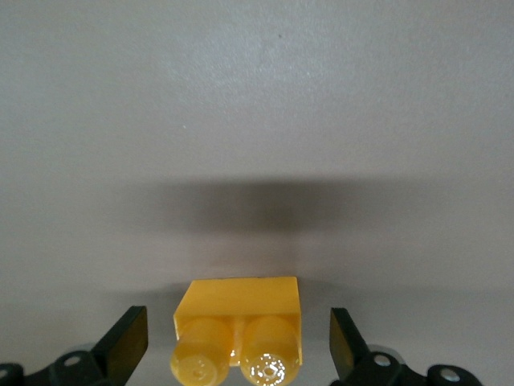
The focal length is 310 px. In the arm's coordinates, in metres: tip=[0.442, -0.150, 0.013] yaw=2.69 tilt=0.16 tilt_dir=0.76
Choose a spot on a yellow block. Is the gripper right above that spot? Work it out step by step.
Yellow block: pixel (238, 333)
Spot straight below the gripper: (239, 314)
Offset right in the picture ≈ 0.002 m
Offset up in the picture ≈ 0.001 m
Picture right, in the arm's axes = (cos(yaw), sin(yaw)) = (cos(2.69), sin(2.69)) = (-0.900, 0.436)
Picture up, in the arm's axes = (-sin(yaw), cos(yaw)) = (-0.436, -0.900)
Move = offset right × picture right + offset up × picture up = 0.002 × (-0.900, 0.436) + 0.001 × (-0.436, -0.900) = (-0.002, 0.000) m
New position = tip + move = (0.442, -0.150) + (-0.002, 0.000) = (0.440, -0.150) m
Distance to move = √((-0.002)² + 0.000²) = 0.002 m
Lined up (within 0.02 m)? 0.002 < 0.02, so yes
